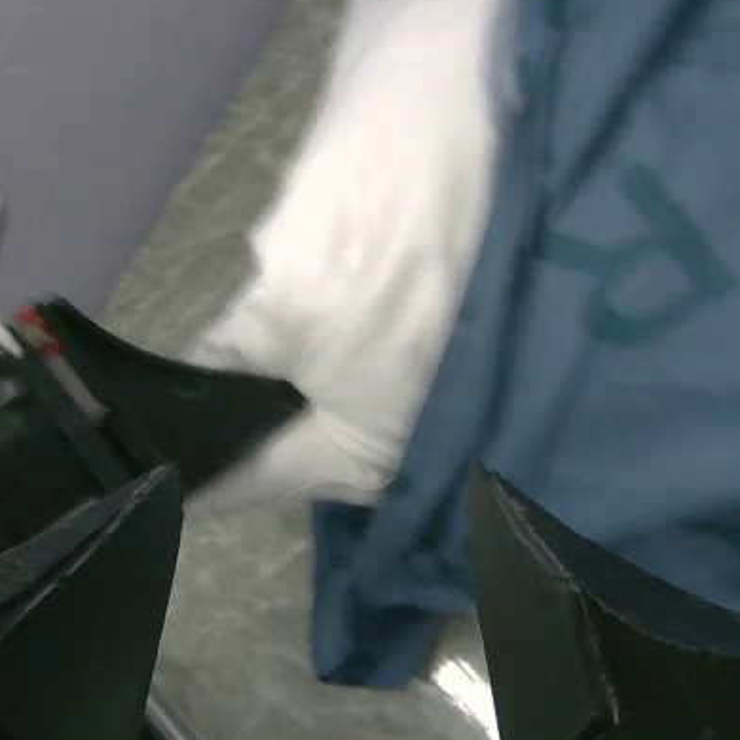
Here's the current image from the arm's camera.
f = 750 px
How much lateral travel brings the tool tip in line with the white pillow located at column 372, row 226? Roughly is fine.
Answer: Right by 14 mm
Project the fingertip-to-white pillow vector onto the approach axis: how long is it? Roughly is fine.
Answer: 159 mm
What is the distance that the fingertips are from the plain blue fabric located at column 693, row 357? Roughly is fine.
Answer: 152 mm
